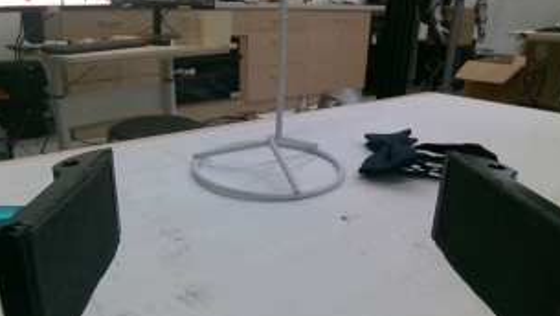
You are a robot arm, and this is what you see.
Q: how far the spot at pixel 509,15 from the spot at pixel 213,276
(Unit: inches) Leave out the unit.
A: 183.3
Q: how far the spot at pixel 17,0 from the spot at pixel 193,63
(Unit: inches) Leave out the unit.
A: 56.2
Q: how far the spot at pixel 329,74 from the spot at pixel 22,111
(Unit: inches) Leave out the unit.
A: 91.0
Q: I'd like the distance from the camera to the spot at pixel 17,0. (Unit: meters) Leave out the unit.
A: 1.359
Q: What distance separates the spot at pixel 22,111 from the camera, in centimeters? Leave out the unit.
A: 234.7
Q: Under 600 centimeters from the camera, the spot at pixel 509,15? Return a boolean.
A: true
